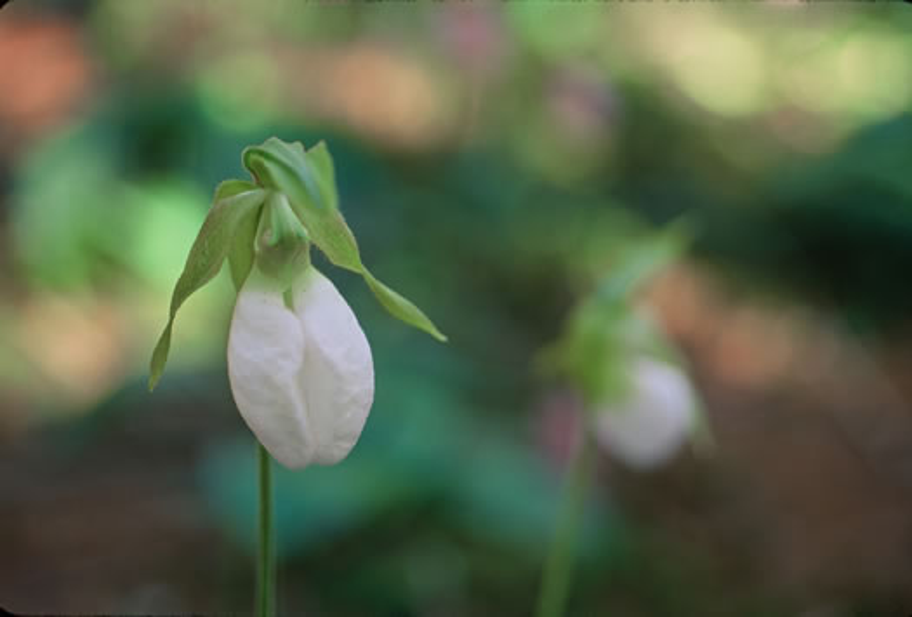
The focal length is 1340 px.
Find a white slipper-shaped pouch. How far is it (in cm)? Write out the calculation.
Pixel: (299, 369)
Edges: (257, 268), (322, 463)
Size in pixels = √((322 - 257)² + (463 - 268)²) = 206 px
Real size ≈ 5.0 cm
Depth = focal length · real size / size in pixels = 1340 · 5.0 / 206 = 32.5 cm
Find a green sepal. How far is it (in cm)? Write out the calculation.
Pixel: (207, 256)
Edges: (150, 388), (244, 181)
Size in pixels = √((244 - 150)² + (388 - 181)²) = 227 px
Real size ≈ 5.5 cm
Depth = focal length · real size / size in pixels = 1340 · 5.5 / 227 = 32.5 cm
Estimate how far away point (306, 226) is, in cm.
34.7
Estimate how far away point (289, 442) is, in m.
0.316
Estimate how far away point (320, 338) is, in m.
0.332
